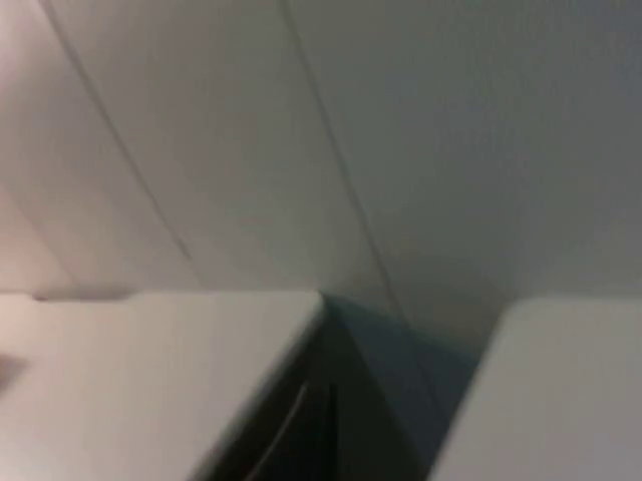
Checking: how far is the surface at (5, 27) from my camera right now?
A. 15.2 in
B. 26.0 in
B. 26.0 in
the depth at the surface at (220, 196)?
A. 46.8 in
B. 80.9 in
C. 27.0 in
C. 27.0 in
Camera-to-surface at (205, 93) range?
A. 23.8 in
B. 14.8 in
A. 23.8 in
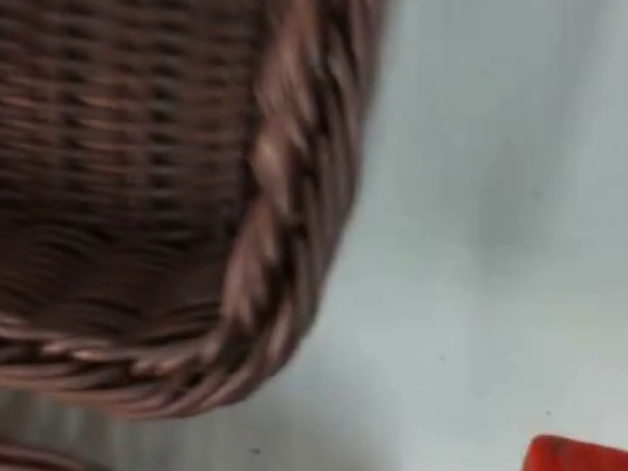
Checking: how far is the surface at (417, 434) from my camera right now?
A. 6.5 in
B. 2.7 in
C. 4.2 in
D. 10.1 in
D. 10.1 in
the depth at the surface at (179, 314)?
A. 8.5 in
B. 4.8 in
A. 8.5 in
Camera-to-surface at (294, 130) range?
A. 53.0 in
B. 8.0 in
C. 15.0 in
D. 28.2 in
B. 8.0 in
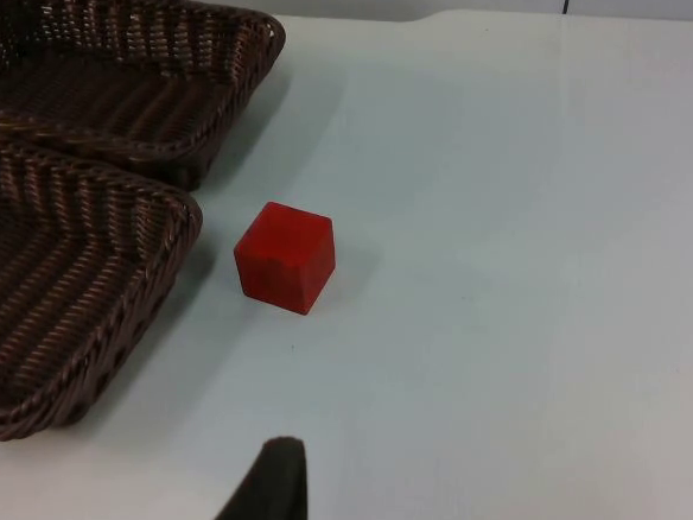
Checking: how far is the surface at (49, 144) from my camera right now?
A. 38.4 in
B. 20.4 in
B. 20.4 in
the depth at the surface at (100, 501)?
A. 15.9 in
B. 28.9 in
A. 15.9 in
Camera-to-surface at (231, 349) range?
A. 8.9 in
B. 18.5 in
B. 18.5 in
